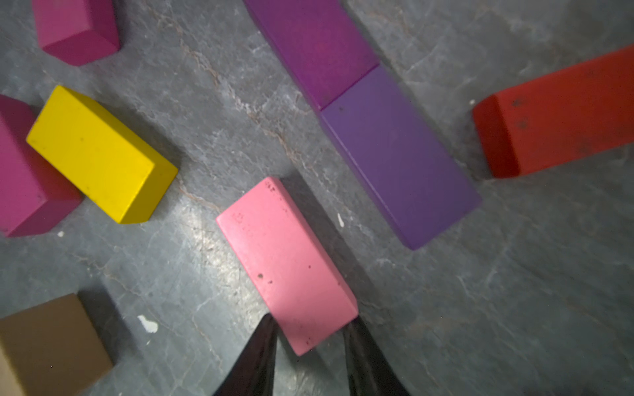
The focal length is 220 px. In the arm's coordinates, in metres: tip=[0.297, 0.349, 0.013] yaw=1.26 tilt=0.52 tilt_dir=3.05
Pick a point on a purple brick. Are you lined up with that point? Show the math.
Purple brick: pixel (419, 188)
Going straight down, the gripper lands at: (311, 323)
Gap right in the picture ≈ 0.040 m
Gap up in the picture ≈ 0.053 m
Picture right, in the arm's axes = (cos(yaw), sin(yaw)) = (cos(1.26), sin(1.26)) = (0.306, 0.952)
Picture up, in the arm's axes = (-sin(yaw), cos(yaw)) = (-0.952, 0.306)
Move = gap right × picture right + gap up × picture up = 0.040 × (0.306, 0.952) + 0.053 × (-0.952, 0.306) = (-0.038, 0.054) m
Target = tip + move = (0.297, 0.349) + (-0.038, 0.054) = (0.259, 0.403) m
Distance to move = √((-0.038)² + 0.054²) = 0.066 m
Lined up (within 0.02 m)? 0.066 ≥ 0.02, so no
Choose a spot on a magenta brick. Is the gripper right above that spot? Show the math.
Magenta brick: pixel (76, 25)
Going straight down, the gripper lands at: (311, 323)
Gap right in the picture ≈ -0.105 m
Gap up in the picture ≈ 0.121 m
Picture right, in the arm's axes = (cos(yaw), sin(yaw)) = (cos(1.26), sin(1.26)) = (0.306, 0.952)
Picture up, in the arm's axes = (-sin(yaw), cos(yaw)) = (-0.952, 0.306)
Move = gap right × picture right + gap up × picture up = -0.105 × (0.306, 0.952) + 0.121 × (-0.952, 0.306) = (-0.147, -0.063) m
Target = tip + move = (0.297, 0.349) + (-0.147, -0.063) = (0.150, 0.286) m
Distance to move = √((-0.147)² + (-0.063)²) = 0.160 m
Lined up (within 0.02 m)? 0.160 ≥ 0.02, so no
